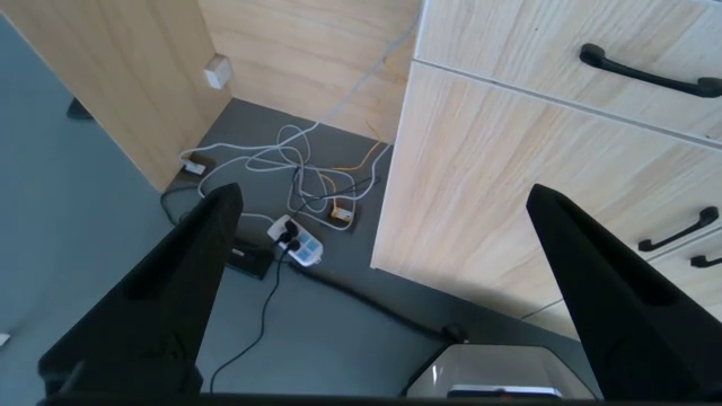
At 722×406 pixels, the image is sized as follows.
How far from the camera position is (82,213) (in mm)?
1074

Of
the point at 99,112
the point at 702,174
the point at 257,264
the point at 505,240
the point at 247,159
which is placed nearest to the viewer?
the point at 702,174

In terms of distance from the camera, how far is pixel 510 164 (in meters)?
0.517

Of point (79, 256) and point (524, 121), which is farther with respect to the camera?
point (79, 256)

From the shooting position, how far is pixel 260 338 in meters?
0.948

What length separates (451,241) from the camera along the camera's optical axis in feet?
2.453

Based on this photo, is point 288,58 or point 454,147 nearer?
point 454,147

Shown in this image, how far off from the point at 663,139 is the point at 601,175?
81 millimetres

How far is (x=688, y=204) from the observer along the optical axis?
0.476m

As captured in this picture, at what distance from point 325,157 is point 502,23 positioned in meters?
0.852

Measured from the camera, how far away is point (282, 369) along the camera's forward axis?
3.021 ft

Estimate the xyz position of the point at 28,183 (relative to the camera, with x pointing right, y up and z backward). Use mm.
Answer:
(-986, 67, -1108)

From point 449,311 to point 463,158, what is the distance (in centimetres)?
59.2

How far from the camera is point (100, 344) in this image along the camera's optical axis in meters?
0.070

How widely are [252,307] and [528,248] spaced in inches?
27.04

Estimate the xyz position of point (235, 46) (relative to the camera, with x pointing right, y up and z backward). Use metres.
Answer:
(-0.366, 0.459, -1.081)

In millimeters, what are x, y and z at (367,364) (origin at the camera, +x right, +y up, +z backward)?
(12, -398, -940)

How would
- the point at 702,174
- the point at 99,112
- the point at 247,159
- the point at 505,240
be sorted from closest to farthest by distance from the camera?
the point at 702,174 < the point at 505,240 < the point at 99,112 < the point at 247,159

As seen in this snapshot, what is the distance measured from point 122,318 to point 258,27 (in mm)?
1076

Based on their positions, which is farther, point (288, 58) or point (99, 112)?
point (288, 58)

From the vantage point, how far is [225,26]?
1.035 m

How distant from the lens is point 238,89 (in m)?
1.228

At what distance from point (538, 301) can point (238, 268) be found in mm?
748
